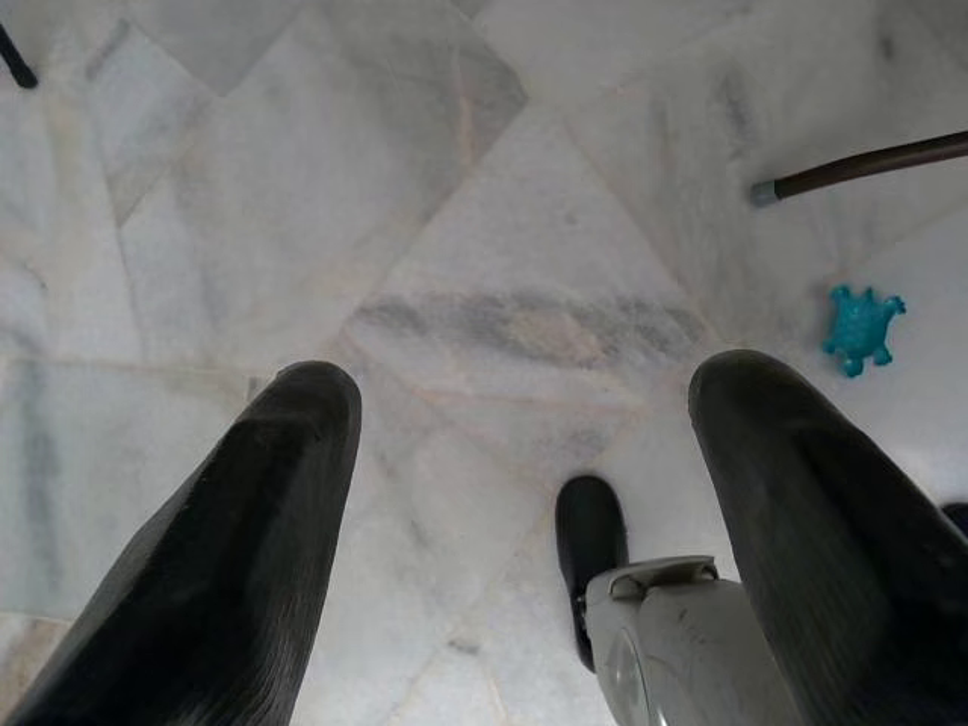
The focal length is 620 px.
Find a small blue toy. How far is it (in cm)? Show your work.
Position in the image: (858, 331)
Edges: (857, 375), (870, 288)
Span in the image = sqrt((870 - 857)**2 + (375 - 288)**2) = 88 px
Real span ~ 8.8 cm
Depth = focal length * real span / span in the image = 620 * 8.8 / 88 = 62.0 cm
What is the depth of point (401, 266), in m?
0.704
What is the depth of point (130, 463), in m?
0.728
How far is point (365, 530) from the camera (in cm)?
67.3
